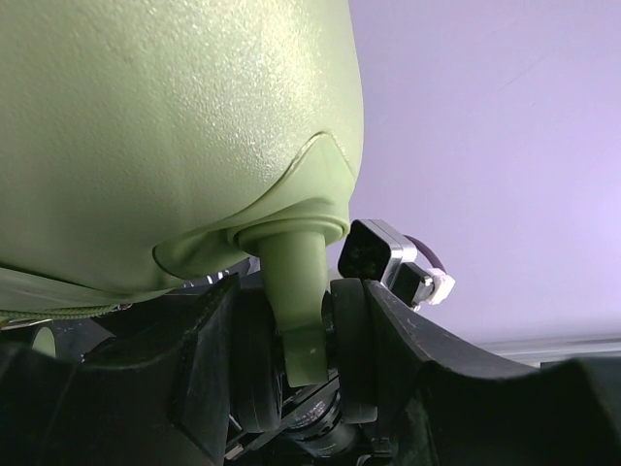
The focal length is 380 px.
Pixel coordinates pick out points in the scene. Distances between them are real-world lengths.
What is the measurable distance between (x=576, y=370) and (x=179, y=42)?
0.292 ft

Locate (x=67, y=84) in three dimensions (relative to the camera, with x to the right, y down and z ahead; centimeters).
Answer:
(-4.9, -3.1, 7.5)

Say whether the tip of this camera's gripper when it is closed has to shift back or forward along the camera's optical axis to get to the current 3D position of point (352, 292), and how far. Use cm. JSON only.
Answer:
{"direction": "back", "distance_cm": 3.1}

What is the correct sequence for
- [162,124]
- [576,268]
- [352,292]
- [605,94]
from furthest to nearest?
[576,268]
[605,94]
[352,292]
[162,124]

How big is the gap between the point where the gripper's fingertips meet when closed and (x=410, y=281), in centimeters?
9.8

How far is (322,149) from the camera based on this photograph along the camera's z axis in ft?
0.38

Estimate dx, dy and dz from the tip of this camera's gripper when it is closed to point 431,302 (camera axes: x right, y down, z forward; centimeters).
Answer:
(7.5, 2.1, 8.3)

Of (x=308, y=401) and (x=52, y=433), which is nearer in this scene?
(x=52, y=433)

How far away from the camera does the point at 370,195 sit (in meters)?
0.59

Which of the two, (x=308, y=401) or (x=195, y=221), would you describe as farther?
(x=308, y=401)

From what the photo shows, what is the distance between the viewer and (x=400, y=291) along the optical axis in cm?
23.1

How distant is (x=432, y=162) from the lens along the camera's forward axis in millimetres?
550

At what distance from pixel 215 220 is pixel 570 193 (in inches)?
23.44

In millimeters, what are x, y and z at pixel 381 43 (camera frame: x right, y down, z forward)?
(87, -241, 469)

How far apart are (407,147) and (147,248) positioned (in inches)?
19.18

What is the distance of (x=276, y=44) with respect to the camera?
0.310 feet

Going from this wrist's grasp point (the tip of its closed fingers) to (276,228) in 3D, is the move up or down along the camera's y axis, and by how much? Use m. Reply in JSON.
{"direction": "up", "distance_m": 0.022}

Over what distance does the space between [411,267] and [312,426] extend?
0.12 m

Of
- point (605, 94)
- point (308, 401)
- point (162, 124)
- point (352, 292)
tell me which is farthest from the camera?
point (605, 94)

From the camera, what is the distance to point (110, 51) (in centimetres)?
7.5

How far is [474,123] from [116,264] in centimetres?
51.4

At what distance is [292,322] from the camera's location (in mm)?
119

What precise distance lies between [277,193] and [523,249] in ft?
1.99

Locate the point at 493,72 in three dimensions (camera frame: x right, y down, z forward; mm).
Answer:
(229, -208, 474)

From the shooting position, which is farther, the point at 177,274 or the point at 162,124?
the point at 177,274

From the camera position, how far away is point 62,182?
87 millimetres

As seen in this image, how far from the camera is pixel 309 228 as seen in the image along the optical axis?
130 mm
